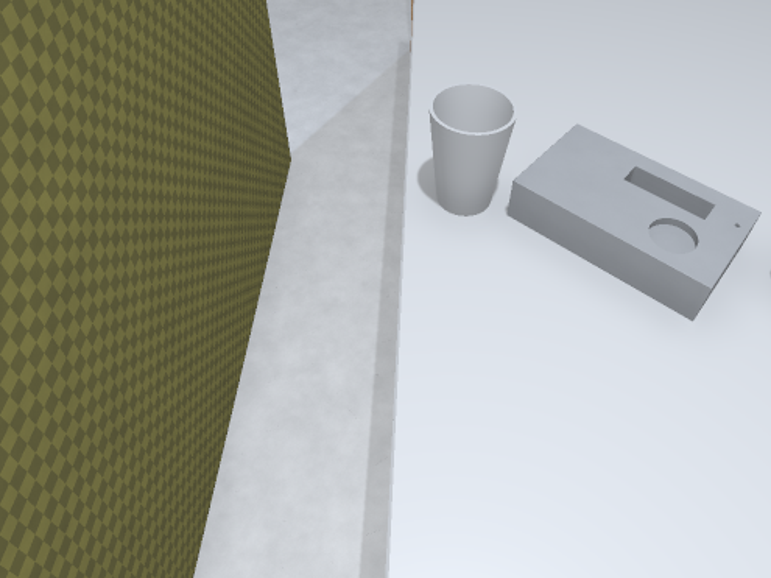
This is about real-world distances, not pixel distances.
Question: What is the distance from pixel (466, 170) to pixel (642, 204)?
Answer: Around 5.7 inches.

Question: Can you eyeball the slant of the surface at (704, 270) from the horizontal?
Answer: Around 0 deg.

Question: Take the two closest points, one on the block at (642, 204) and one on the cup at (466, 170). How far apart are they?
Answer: Around 0.5 inches.

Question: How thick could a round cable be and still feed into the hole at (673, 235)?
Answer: Around 1.5 inches.

